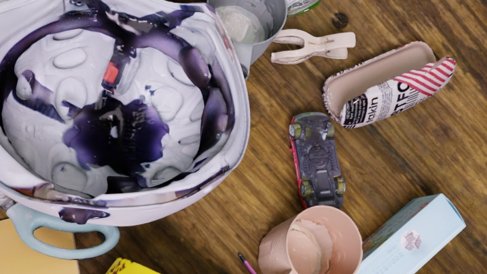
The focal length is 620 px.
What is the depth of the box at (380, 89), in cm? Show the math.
Edges: (328, 113), (454, 59)
True size ~ 16.6 cm
Size in the image = sqrt((454 - 328)**2 + (113 - 59)**2) = 137 px
Distance = focal length * true size / size in the image = 620 * 16.6 / 137 = 75.1 cm
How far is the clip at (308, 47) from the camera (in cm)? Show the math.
Edges: (273, 41), (356, 41)
True size ~ 9.8 cm
Size in the image = 356 - 273 = 83 px
Distance = focal length * true size / size in the image = 620 * 9.8 / 83 = 73.2 cm
